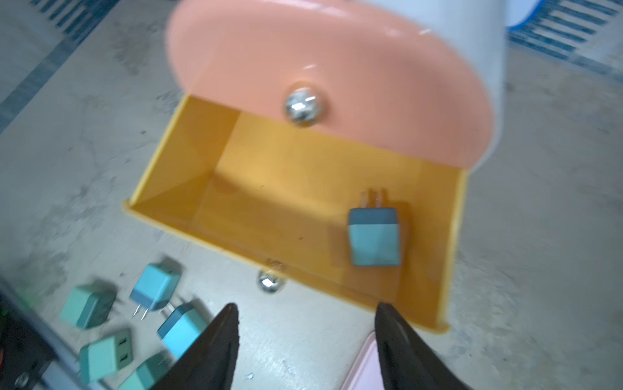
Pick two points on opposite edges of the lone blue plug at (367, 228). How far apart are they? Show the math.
Actual size ≈ 4.3 cm
Endpoints: (347, 230), (399, 227)
Apparent size = √((399 - 347)² + (230 - 227)²) = 52 px
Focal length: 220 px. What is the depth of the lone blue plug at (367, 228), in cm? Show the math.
Distance from the camera = focal length · actual size / apparent size = 220 · 4.3 / 52 = 18.2 cm
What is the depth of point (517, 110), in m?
0.336
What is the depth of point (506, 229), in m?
0.296
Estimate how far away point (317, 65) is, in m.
0.103
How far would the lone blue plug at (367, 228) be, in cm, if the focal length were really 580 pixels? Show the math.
Distance from the camera = focal length · actual size / apparent size = 580 · 4.3 / 52 = 48.0 cm
